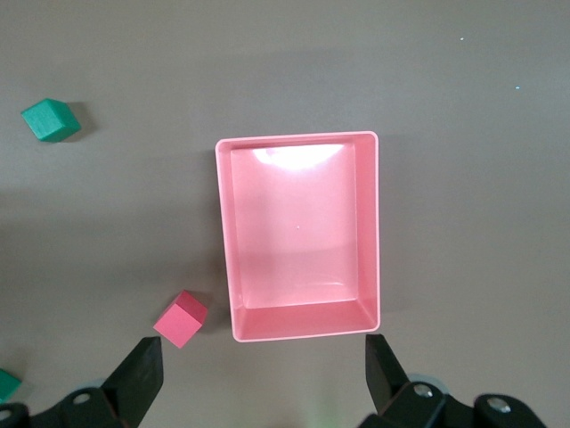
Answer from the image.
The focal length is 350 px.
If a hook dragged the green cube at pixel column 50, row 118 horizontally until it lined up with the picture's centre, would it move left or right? Right.
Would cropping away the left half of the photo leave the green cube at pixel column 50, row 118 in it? No.
